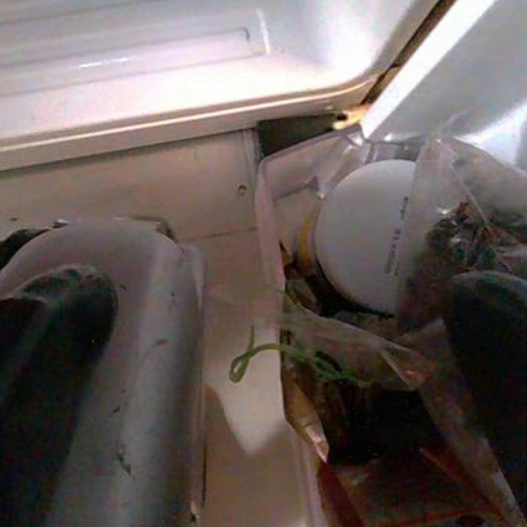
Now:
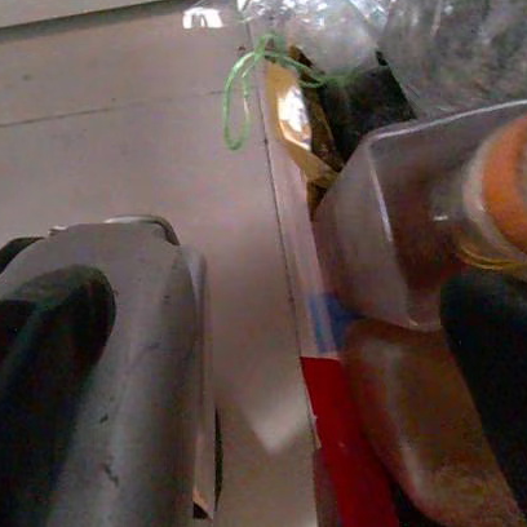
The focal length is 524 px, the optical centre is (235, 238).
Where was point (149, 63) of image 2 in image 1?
[148, 212]
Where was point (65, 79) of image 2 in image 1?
hidden
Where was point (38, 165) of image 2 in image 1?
hidden
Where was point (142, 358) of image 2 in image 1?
on the gripper
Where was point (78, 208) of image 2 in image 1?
hidden
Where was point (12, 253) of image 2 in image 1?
on the gripper
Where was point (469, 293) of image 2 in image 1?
on the gripper
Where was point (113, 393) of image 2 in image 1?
on the gripper
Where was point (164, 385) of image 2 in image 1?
on the gripper
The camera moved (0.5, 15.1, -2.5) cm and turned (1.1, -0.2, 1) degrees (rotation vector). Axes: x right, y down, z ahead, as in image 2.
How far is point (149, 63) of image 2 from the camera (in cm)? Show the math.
Match in image 1: (148, 212)
Lens distortion: small
Corrected for the turn = (148, 212) rotated by (-1.1, 0.2, -1) degrees = (150, 224)
Disparity in y = 224 - 63 = 161 px
Pixels from centre = 224 - 238 = -14 px
Depth = (focal length * move down - pixels from centre * move ahead) / disparity = (524 * 15.1 - (-14) * (-2.5)) / 161 = (7912.4 - 35) / 161 = 7877.4 / 161 = 48.9 cm
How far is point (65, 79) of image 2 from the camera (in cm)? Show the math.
Match in image 1: hidden, so can't triangulate
Depth ≈ 49.2 cm
